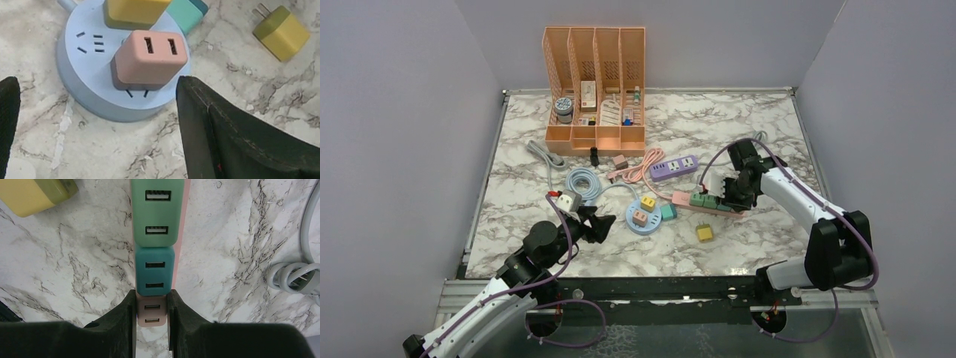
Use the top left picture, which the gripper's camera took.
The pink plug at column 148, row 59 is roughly 5.4 centimetres across.
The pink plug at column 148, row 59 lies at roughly 25.0 centimetres from the camera.
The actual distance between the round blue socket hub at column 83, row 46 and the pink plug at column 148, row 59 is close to 6.3 centimetres.
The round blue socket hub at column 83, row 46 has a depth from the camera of 29.2 centimetres.
